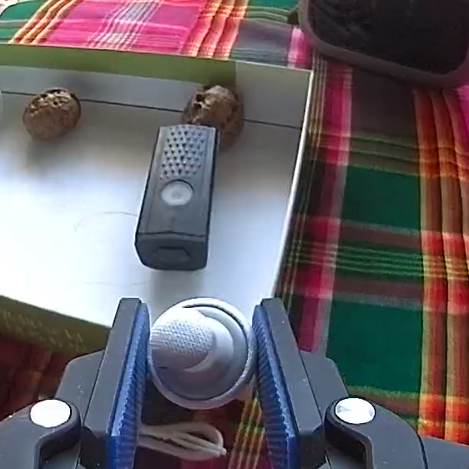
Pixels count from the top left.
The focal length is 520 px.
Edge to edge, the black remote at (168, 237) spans 2.6 cm.
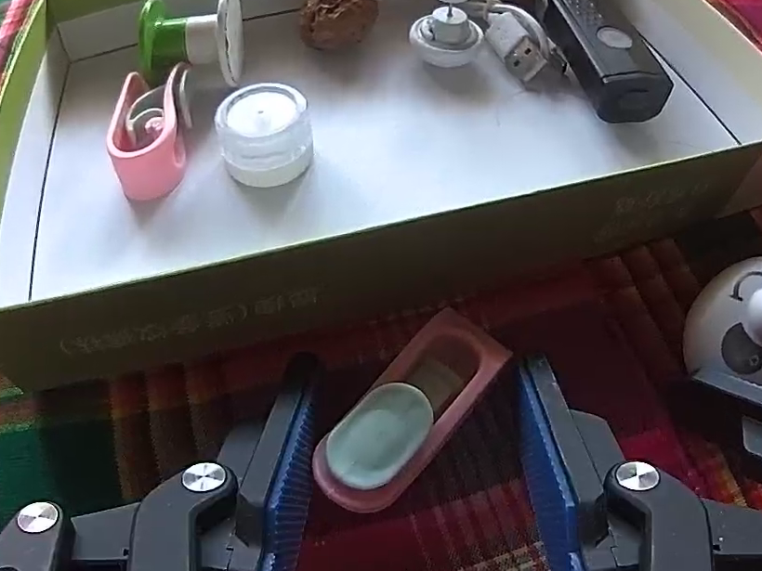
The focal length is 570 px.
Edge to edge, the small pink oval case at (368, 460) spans 1.7 cm.
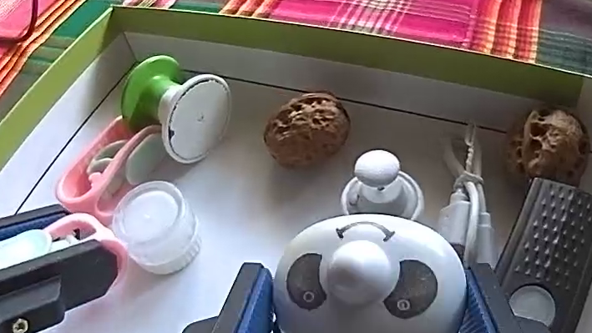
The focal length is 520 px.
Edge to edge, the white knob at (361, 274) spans 1.5 cm.
